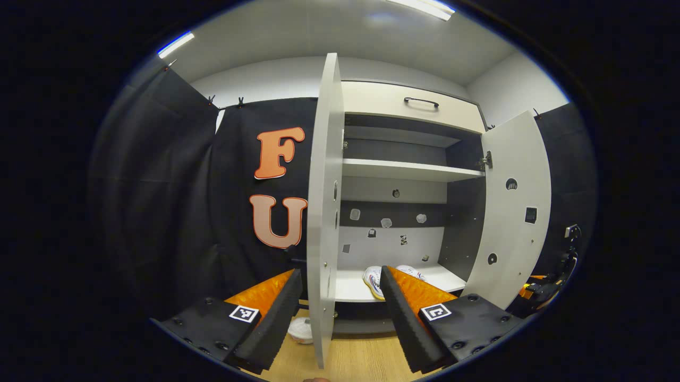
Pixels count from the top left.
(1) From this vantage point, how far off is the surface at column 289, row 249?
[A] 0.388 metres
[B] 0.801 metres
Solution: B
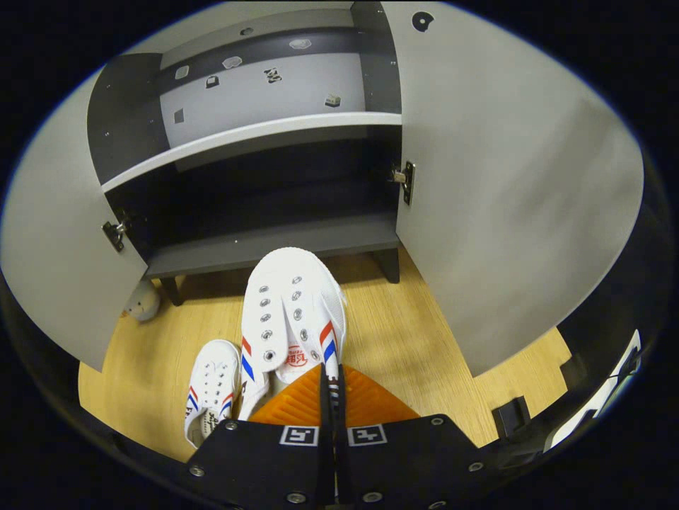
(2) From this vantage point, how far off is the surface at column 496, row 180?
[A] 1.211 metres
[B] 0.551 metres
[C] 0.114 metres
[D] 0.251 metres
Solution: C
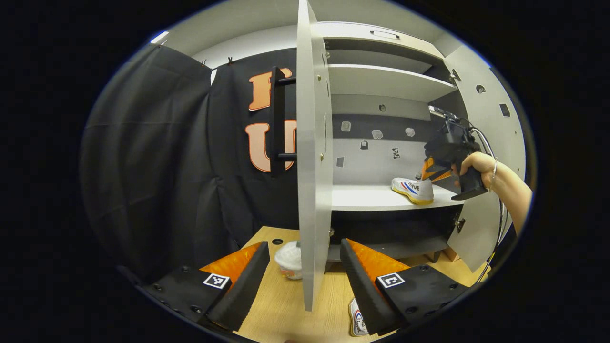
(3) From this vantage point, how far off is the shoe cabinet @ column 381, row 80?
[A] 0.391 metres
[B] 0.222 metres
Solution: A
